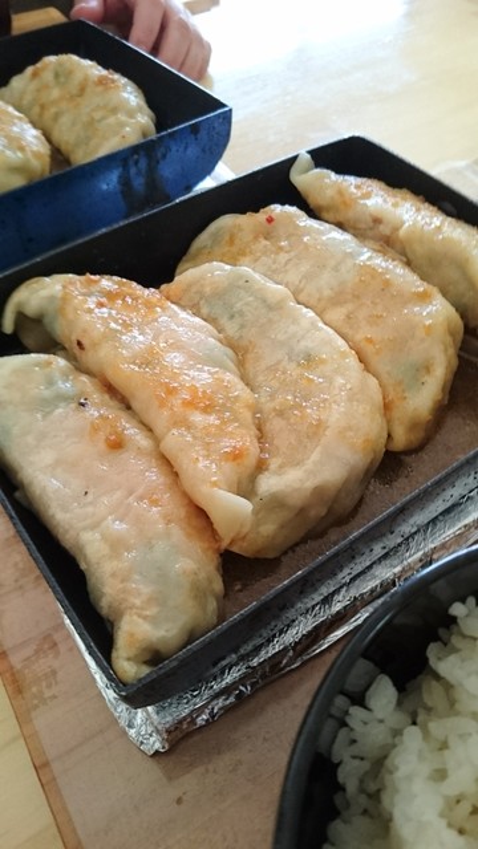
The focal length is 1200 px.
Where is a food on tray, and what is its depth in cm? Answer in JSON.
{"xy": [292, 403], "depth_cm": 40.4}
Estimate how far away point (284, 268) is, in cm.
45.0
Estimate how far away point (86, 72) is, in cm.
56.9
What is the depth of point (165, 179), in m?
0.523
